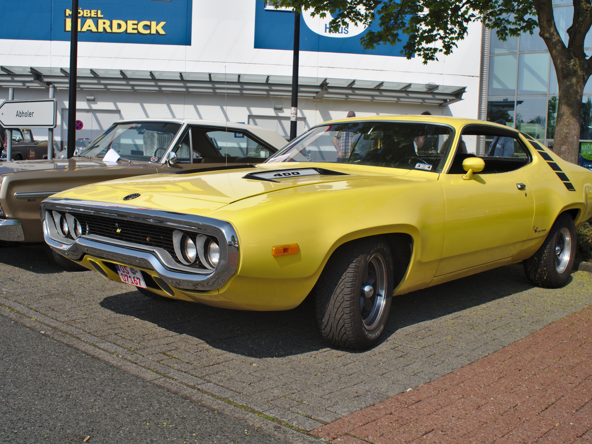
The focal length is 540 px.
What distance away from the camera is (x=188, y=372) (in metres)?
2.97

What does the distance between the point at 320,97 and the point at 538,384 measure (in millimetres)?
15690

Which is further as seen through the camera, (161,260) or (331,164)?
(331,164)

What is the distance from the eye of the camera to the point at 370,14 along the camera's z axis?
29.1ft

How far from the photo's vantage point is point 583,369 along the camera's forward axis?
10.4 feet

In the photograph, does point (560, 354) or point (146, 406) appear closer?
point (146, 406)

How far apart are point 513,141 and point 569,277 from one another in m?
1.55

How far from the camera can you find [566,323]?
409cm

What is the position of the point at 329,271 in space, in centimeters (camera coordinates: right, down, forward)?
(20, 29, 316)

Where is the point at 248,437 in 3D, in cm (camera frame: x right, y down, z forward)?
(-20, 92, 230)

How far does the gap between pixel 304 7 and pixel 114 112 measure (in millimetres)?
11893

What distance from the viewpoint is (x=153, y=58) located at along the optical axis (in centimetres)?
1784

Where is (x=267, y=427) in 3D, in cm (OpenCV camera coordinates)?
(-13, 91, 240)

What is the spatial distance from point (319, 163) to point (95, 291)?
220 cm

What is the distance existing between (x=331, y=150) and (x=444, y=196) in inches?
49.0

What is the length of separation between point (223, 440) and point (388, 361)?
1313 mm

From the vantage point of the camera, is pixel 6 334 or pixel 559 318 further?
pixel 559 318

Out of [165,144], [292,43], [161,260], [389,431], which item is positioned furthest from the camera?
[292,43]

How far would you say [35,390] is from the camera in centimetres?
268

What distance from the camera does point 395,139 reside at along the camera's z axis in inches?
171

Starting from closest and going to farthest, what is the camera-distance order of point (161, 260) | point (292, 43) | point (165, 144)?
point (161, 260)
point (165, 144)
point (292, 43)

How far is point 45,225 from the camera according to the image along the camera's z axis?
373cm

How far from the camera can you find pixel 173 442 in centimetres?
224
